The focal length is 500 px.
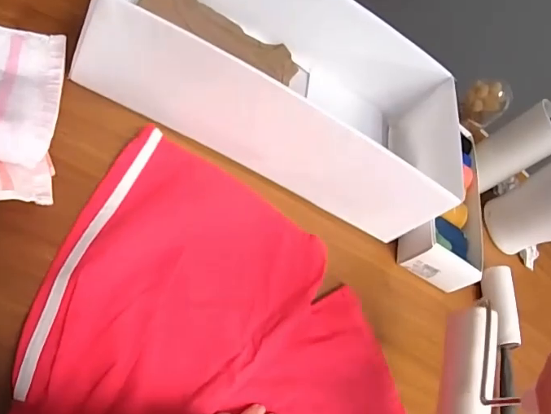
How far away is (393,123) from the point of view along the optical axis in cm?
63.6

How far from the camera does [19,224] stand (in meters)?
0.337

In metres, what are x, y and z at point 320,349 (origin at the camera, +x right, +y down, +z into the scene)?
(0.041, 0.123, 0.425)

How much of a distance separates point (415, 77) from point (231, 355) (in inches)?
15.82

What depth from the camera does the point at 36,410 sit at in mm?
280

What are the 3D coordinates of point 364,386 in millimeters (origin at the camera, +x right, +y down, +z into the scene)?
(87, 163, 438)

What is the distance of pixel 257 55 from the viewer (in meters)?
0.538

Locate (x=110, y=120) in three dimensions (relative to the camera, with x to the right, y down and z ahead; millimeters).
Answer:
(-141, -78, 416)

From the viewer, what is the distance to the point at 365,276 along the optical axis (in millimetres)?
501

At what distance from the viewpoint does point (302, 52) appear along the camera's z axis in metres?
0.586

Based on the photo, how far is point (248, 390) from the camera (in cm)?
37.5

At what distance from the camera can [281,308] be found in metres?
0.423

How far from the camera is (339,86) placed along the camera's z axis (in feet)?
2.003
